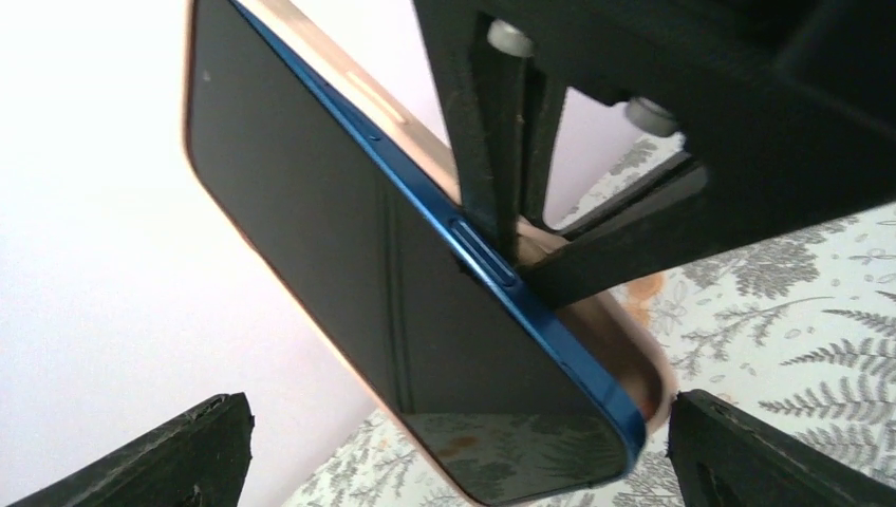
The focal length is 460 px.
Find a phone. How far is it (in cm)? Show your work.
Pixel: (505, 391)
Opposite edges: (188, 72), (620, 476)
Span in the image = sqrt((620 - 188)^2 + (476 - 72)^2) = 591 px
Physical span: about 14.4 cm
Depth = focal length * physical span / span in the image = 460 * 14.4 / 591 = 11.2 cm
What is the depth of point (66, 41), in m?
0.30
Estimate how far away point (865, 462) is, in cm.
21.8
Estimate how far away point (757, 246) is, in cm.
33.2
